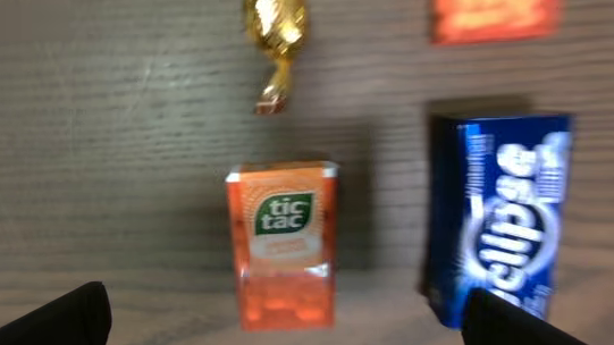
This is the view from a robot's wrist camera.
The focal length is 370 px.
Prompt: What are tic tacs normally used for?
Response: Freshening breath

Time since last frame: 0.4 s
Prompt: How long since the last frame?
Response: It has been 0.4 s since the last frame.

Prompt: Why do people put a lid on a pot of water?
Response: A lid traps heat so the water boils faster.

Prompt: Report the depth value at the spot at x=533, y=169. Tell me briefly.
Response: 12.7 cm, roughly.

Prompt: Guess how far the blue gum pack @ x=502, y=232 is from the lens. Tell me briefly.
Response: Maybe 13.1 cm.

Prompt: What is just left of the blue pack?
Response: An orange tic tac pack is to the left of the blue pack.

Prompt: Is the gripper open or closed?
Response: The gripper is open.

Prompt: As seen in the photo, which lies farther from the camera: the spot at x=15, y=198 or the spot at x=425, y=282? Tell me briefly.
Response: That would be the spot at x=425, y=282.

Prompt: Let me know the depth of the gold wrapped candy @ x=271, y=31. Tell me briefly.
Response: About 11.4 cm.

